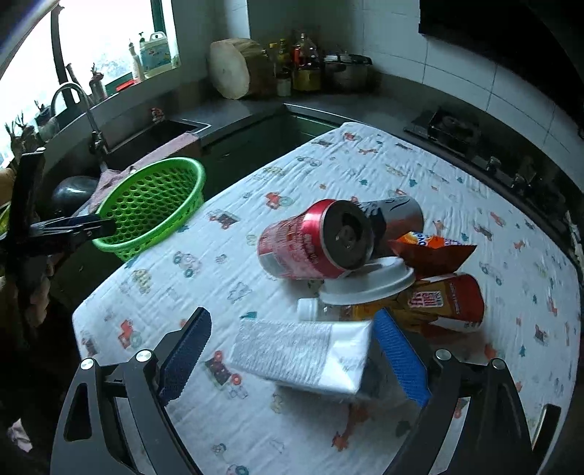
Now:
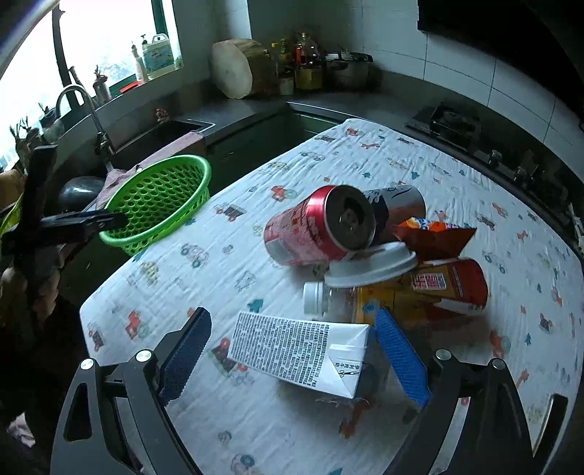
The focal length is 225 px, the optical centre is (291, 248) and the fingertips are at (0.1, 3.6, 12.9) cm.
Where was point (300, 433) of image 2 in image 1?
[295, 444]
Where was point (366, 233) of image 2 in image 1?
[363, 249]
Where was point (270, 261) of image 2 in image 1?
[264, 273]
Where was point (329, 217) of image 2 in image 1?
[326, 234]
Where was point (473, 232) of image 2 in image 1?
[472, 249]
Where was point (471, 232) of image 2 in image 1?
[470, 250]
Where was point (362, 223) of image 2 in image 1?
[360, 239]
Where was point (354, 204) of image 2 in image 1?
[352, 219]
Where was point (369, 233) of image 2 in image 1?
[367, 249]
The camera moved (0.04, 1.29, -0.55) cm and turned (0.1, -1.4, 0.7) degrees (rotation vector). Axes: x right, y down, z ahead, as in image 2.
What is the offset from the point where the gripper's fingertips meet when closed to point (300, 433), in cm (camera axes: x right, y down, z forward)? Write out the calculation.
Match in image 1: (295, 444)
Lens distortion: too large to triangulate
Estimated depth ≈ 15.0 cm
Right of the camera ≈ 0.9 cm
Down from the camera ≈ 16.4 cm
From the fingertips = (right, down, depth) − fingertips = (0.9, 16.4, 15.0) − (0.1, 3.6, 12.9) = (0.8, 12.8, 2.1) cm
Between the fingers? no
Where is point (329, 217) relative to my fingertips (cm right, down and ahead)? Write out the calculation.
Match in image 1: (326, 234)
Lens distortion: small
Corrected for the turn = (326, 234) rotated by (-0.1, 1.4, -0.7) degrees = (331, 234)
Disparity in y = 234 − 217 = 17 px
Pixels from centre = 234 − 248 = -14 px
Depth = (focal length × move down − pixels from centre × move ahead) / disparity = (225 × 1.29 − (-14) × (-0.55)) / 17 = (290.25 − 7.7) / 17 = 282.55 / 17 = 16.6 cm
Right of the camera = (x − centre x) × depth / focal length = (329 − 291) × 16.6 / 225 = 2.8 cm
Down from the camera = (y − centre y) × depth / focal length = (217 − 248) × 16.6 / 225 = -2.3 cm
From the fingertips = (right, down, depth) − fingertips = (2.8, -2.3, 16.6) − (0.1, 3.6, 12.9) = (2.7, -5.9, 3.7) cm
Between the fingers? no
